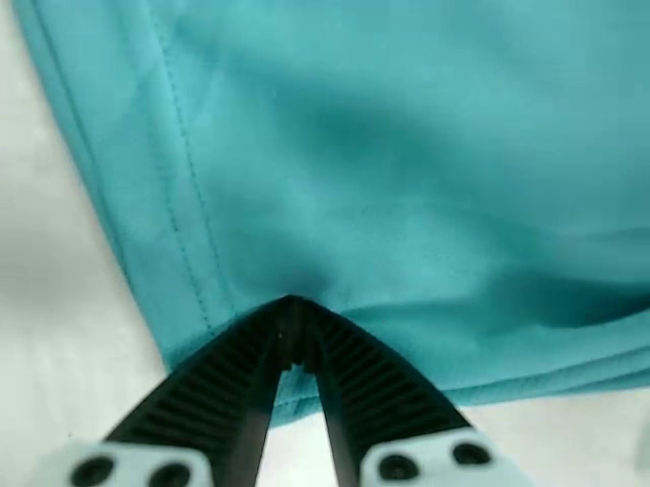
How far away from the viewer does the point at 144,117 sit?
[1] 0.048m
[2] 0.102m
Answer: [2] 0.102m
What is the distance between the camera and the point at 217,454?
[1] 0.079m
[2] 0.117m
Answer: [1] 0.079m
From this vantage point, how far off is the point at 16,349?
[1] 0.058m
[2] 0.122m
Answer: [2] 0.122m
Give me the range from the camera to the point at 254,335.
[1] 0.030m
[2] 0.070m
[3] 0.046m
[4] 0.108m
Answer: [4] 0.108m
